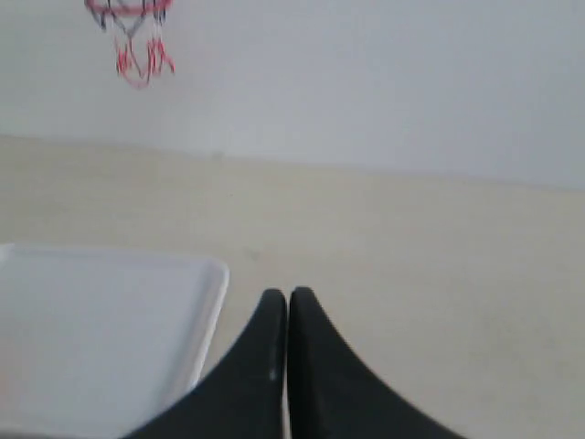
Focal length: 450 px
Query: am i right that the tray seen at (212, 284) is further from camera than point (442, 157)
Answer yes or no.
Result: No.
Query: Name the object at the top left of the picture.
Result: It is a small red hoop with a red and white net hanging from it.
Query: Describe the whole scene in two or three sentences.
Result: A pale, light-wood-coloured surface stretches across the view, with a plain whitish wall or panel behind it. A shallow white tray-like object sits at the left, and a red hoop with a hanging net is partly visible at the top. The dark, pointed fingers of a gripper reach up from the bottom edge.
Query: I'd like to know the distance between the tray seen at (212, 284) and point (346, 53).
Result: 14.0 inches.
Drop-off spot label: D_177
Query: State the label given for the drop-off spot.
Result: The drop-off spot label is D_177.
